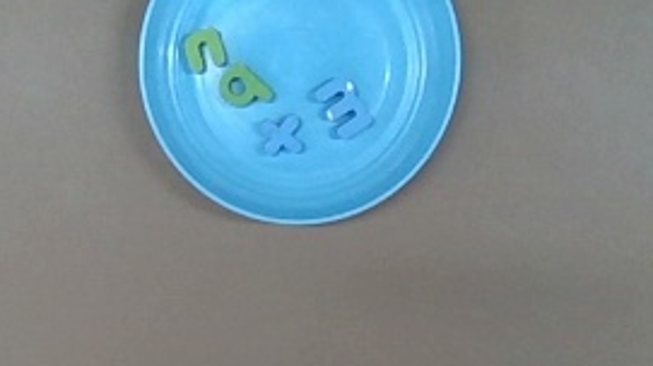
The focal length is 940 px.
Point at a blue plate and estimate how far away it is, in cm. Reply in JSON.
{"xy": [299, 32], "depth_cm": 59.4}
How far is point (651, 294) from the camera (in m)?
0.63
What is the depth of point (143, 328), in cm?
62.4
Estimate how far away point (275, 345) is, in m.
0.63
